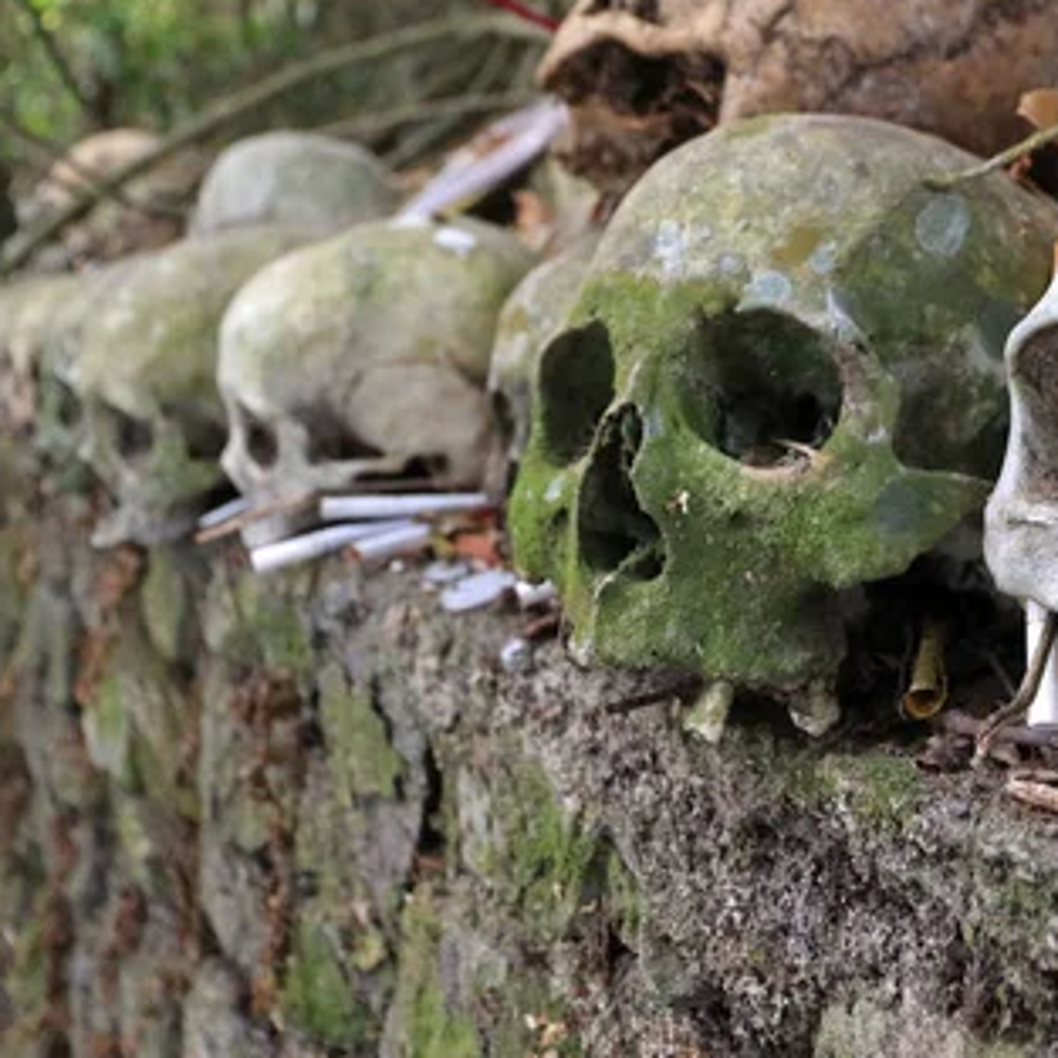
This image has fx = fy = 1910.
Going straight from the moss-covered skull located at (775, 393) to the brown skull located at (823, 1) covers 15.4 cm.
Going straight from the point at (809, 529) to the point at (332, 292) covers 34.3 cm.
Going straight from the point at (691, 579) to the point at (823, 616) covers 3.5 cm.
